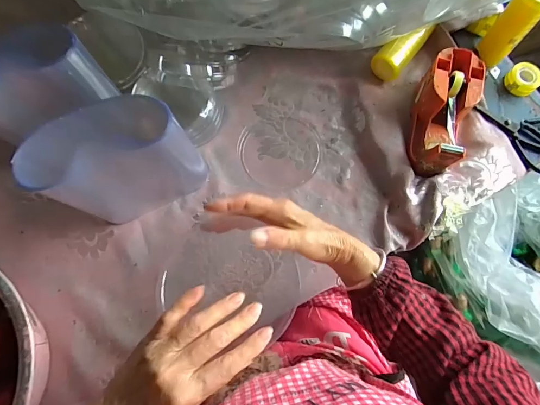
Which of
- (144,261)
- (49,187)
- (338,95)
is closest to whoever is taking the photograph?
(49,187)

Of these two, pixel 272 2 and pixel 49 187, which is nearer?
pixel 49 187

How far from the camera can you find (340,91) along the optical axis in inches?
20.29

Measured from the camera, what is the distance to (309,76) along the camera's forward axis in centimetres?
53.5

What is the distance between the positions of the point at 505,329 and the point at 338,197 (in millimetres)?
360

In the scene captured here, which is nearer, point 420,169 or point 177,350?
point 177,350

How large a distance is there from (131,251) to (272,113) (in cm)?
29.0

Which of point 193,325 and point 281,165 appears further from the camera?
point 281,165

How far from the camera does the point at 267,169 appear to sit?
0.490m

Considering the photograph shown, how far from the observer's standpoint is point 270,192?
1.575 feet

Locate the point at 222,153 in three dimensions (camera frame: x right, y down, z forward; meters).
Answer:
(-0.069, -0.076, 0.500)

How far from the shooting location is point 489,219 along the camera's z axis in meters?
0.534

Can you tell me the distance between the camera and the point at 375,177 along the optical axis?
0.467 m

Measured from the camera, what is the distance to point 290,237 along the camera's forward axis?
28.4 cm

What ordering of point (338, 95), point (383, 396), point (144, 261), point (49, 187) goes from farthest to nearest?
point (338, 95) > point (144, 261) > point (49, 187) > point (383, 396)

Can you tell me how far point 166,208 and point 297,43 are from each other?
29.6cm

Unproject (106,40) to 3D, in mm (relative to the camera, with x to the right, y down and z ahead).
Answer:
(-262, -265, 552)

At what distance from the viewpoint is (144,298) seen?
452 millimetres

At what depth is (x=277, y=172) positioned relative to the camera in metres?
0.488

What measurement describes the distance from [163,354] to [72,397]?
0.252 metres

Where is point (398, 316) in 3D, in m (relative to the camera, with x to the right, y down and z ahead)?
(0.127, 0.111, 0.303)

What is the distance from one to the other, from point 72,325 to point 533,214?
31.67 inches

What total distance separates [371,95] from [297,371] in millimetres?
401
